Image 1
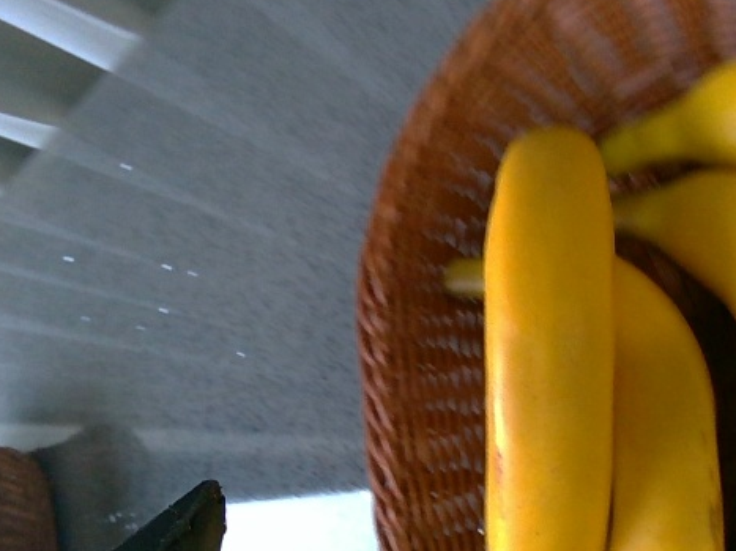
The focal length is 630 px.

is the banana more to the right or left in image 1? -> Right.
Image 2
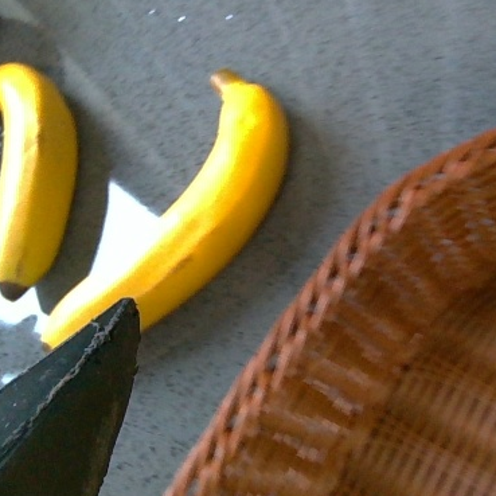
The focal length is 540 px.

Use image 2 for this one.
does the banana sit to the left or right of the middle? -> Left.
